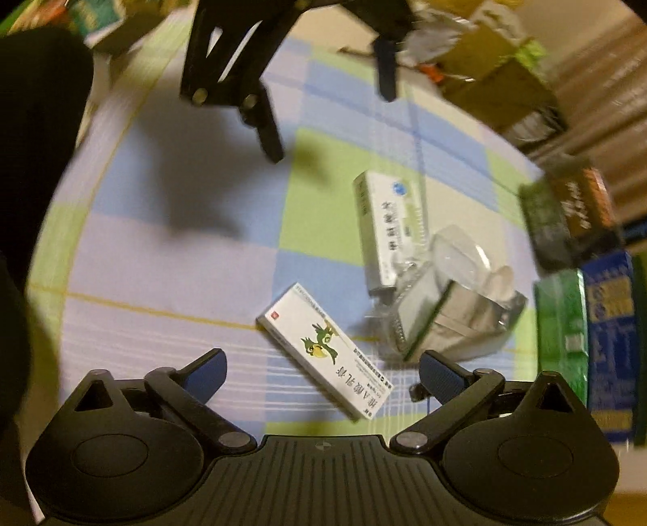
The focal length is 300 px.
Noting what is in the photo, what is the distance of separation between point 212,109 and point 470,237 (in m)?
0.348

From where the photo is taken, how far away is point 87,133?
201 mm

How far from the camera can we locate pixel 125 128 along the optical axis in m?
0.218

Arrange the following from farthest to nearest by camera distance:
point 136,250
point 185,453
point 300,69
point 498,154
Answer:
1. point 498,154
2. point 300,69
3. point 136,250
4. point 185,453

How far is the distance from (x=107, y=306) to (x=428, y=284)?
252 mm

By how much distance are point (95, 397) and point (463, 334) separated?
0.256 meters

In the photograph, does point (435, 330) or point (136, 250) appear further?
point (435, 330)

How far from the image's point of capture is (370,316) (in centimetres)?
27.0

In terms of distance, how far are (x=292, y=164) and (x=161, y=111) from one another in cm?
14.7

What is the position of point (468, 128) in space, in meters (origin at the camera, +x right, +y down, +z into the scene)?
(0.271, -0.281, 0.460)

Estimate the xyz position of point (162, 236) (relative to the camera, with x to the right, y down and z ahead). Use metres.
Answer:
(-0.124, -0.035, 0.214)

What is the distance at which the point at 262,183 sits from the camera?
260 millimetres

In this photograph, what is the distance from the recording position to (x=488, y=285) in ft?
1.149

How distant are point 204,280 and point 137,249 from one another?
0.199ft

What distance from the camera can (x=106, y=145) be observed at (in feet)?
0.680

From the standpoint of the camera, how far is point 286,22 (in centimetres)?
10.1

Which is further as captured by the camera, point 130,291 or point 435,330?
point 435,330

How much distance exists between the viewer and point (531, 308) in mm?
397

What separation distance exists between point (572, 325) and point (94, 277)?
566 mm

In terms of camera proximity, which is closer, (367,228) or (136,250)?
(136,250)

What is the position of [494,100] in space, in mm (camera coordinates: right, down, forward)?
(658, -686, 862)

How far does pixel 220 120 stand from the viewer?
0.852ft

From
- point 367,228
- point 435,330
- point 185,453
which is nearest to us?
point 185,453
